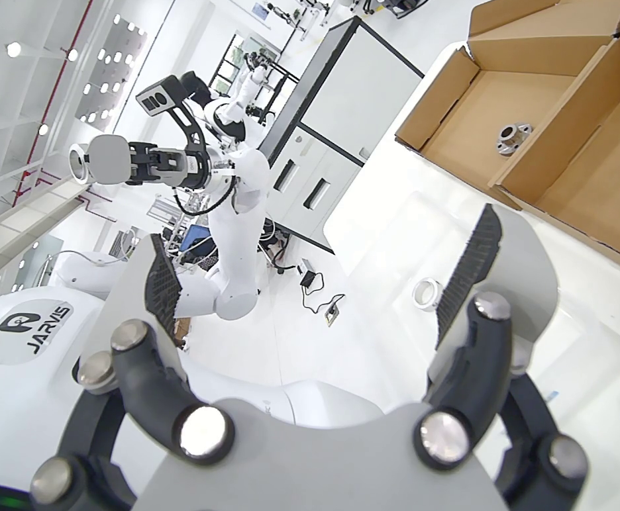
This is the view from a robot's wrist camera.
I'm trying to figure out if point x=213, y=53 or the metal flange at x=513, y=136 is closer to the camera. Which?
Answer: the metal flange at x=513, y=136
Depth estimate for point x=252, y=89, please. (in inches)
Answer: about 64 inches
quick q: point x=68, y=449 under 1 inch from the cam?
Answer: no
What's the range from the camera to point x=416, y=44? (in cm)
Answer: about 255 centimeters
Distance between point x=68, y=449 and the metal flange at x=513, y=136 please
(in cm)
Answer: about 54 centimeters
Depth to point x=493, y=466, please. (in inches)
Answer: about 13 inches
